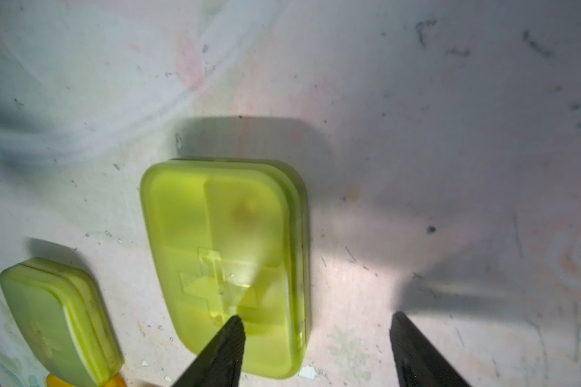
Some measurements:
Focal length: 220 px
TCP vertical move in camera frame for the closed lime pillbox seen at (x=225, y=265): Up
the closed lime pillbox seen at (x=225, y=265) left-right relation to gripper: Left
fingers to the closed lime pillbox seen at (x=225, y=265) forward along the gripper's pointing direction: 0.9 cm
